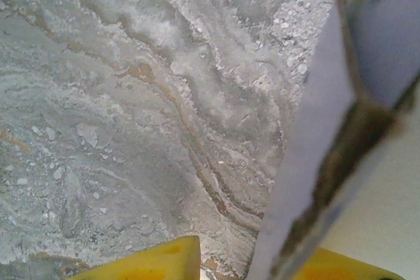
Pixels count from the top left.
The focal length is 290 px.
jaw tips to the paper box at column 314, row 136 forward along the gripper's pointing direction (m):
0.039
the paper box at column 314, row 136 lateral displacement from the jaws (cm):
3.3 to the right
